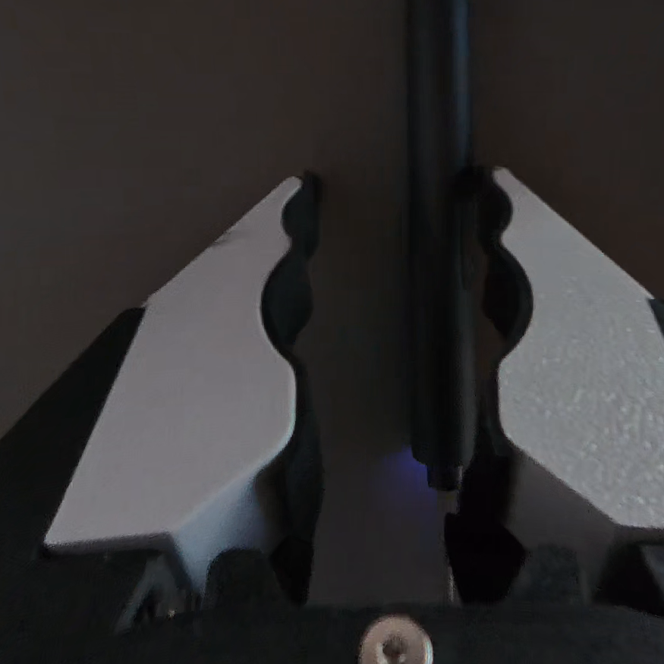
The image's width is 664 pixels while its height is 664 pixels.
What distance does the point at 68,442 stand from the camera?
80 millimetres

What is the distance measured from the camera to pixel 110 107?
0.15m

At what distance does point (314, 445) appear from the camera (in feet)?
0.54

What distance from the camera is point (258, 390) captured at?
0.08 meters

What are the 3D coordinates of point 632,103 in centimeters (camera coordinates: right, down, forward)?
(8.1, -6.2, 14.9)

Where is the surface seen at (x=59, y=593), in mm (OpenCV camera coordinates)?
(-25, 24, 67)

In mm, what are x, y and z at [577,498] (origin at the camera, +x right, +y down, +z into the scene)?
(27, 17, 67)

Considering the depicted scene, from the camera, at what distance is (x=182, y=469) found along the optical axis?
76 millimetres

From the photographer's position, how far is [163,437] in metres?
0.08

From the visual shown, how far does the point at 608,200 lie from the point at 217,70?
10.9 cm

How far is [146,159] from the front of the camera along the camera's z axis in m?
0.15

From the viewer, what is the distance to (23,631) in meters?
0.07

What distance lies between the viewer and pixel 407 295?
0.15m
